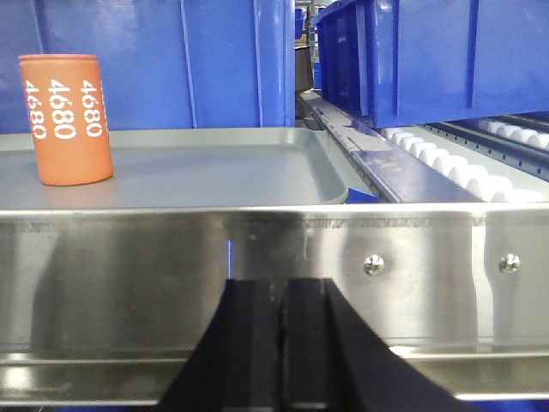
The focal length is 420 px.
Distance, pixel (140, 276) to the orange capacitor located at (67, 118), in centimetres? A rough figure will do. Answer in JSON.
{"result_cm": 14}
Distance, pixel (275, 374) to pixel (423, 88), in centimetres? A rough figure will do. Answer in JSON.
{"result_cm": 55}
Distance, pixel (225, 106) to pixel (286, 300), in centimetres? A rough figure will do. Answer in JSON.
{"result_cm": 35}
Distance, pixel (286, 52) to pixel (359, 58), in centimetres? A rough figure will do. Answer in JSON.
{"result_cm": 19}
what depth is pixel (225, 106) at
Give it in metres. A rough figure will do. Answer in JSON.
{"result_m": 0.43}
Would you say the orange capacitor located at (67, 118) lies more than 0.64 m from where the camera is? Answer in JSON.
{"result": false}
